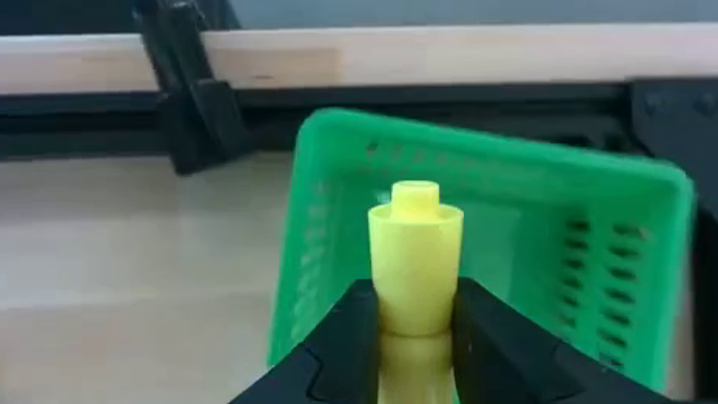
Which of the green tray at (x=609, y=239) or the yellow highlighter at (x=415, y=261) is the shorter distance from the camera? the yellow highlighter
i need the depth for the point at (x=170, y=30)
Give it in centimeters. 15.6 centimeters
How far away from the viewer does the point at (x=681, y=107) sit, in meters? 0.170 meters
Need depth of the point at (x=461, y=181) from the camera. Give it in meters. 0.164 meters
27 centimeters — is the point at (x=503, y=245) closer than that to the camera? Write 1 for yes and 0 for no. 1
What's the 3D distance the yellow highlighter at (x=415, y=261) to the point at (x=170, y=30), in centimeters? 11.5 centimeters
